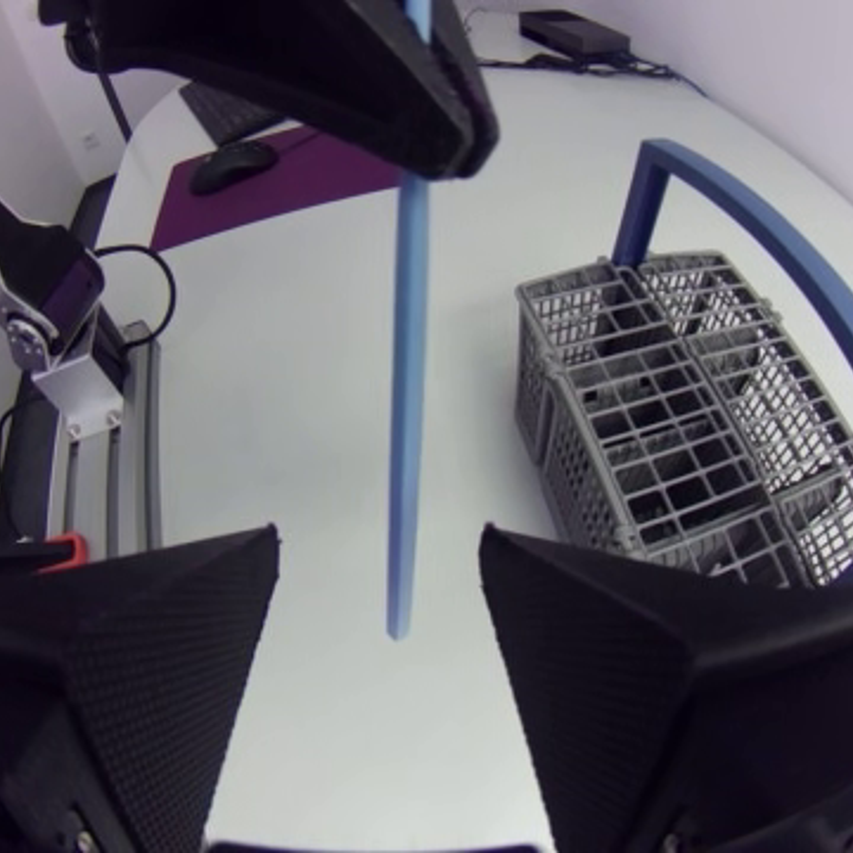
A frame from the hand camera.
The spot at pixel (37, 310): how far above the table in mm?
154
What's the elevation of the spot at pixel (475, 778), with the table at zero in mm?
0
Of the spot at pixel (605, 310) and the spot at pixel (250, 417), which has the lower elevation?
spot at pixel (250, 417)
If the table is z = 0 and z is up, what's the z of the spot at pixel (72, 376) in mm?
85
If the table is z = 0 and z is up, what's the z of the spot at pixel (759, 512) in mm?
118
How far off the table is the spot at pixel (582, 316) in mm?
113
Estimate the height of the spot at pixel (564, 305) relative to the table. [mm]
117
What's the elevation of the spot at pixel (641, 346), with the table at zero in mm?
109
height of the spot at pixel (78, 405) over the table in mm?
57
